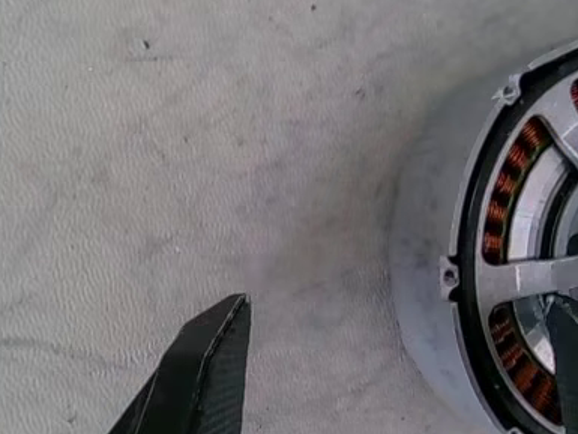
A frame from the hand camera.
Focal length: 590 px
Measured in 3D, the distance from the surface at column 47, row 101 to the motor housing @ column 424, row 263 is 7.2 centimeters.
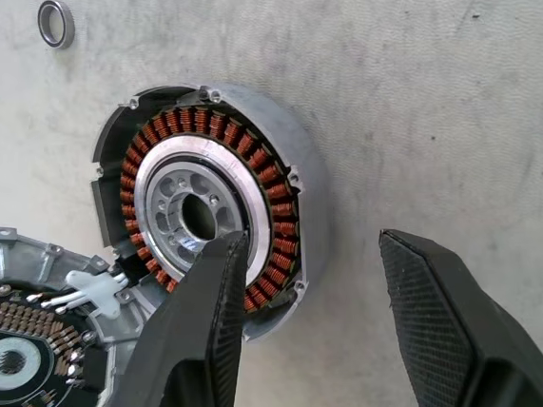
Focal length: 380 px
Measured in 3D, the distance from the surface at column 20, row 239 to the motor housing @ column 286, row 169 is 9.2 centimeters.
